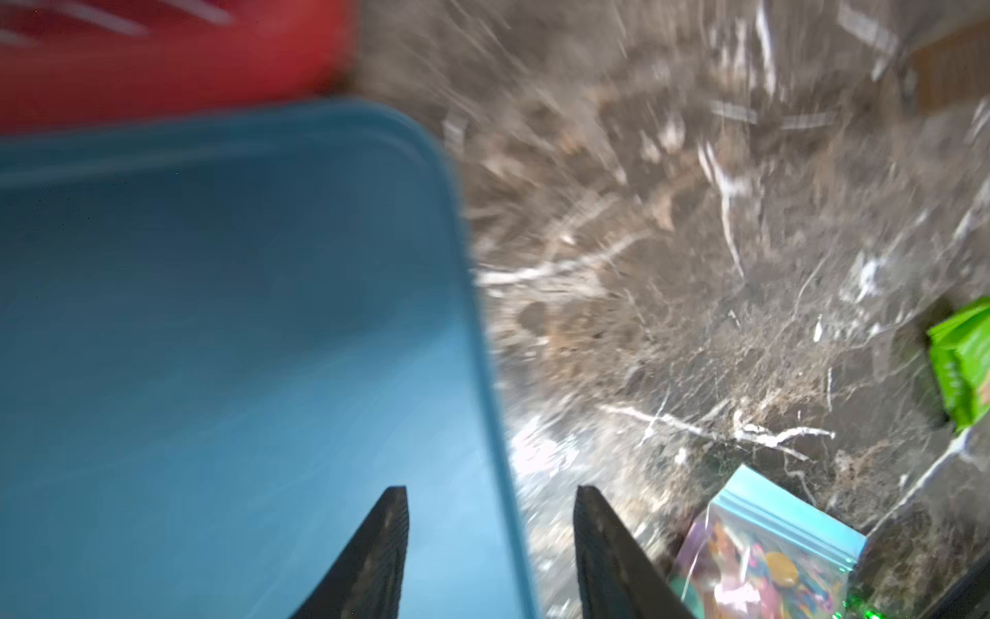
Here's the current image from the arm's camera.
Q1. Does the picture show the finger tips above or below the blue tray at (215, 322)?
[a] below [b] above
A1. [a] below

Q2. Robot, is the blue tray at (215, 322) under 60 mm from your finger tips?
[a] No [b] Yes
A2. [a] No

